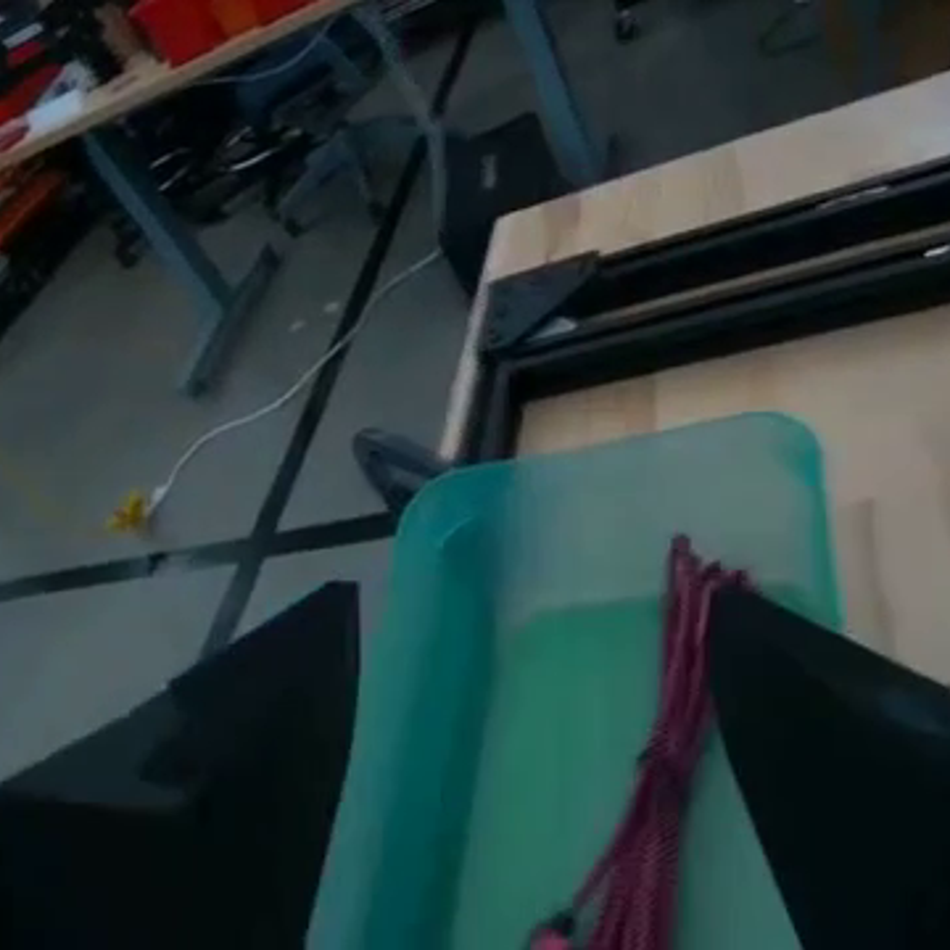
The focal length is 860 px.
you're the gripper. is the teal bin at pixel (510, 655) less than 41 centimetres from your fingertips? -> Yes.
